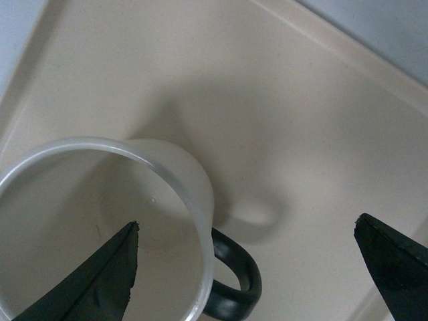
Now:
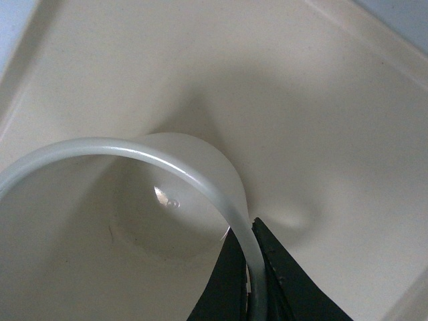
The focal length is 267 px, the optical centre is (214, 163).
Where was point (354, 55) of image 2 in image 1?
[321, 62]
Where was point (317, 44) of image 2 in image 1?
[288, 53]
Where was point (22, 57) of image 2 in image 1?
[24, 74]
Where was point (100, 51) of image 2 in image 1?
[93, 66]
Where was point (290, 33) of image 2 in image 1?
[262, 45]
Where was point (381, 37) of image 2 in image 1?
[344, 45]
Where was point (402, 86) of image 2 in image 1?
[366, 89]
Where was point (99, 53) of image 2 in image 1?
[92, 68]
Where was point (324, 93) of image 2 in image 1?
[296, 97]
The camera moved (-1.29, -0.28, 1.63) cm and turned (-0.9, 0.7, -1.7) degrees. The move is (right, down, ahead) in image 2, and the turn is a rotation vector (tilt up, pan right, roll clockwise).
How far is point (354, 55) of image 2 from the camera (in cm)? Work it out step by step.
Same point in image 1: (321, 62)
Lens distortion: small
With the camera's turn undone = (321, 62) rotated by (0.9, -0.7, 1.7) degrees = (321, 61)
Parallax in x = 321 − 354 = -33 px
Pixels from centre = 321 − 214 = 107 px
Depth = (focal length × move right − pixels from centre × move ahead) ÷ parallax = (267 × (-1.29) − 107 × 1.63) ÷ (-33) = (-344.43 − 174.41) ÷ (-33) = -518.84 ÷ (-33) = 15.7 cm
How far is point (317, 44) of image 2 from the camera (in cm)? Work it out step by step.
Same point in image 1: (288, 53)
Lens distortion: small
With the camera's turn undone = (288, 53) rotated by (0.9, -0.7, 1.7) degrees = (288, 51)
Parallax in x = 288 − 317 = -29 px
Pixels from centre = 288 − 214 = 74 px
Depth = (focal length × move right − pixels from centre × move ahead) ÷ parallax = (267 × (-1.29) − 74 × 1.63) ÷ (-29) = (-344.43 − 120.62) ÷ (-29) = -465.05 ÷ (-29) = 16.0 cm
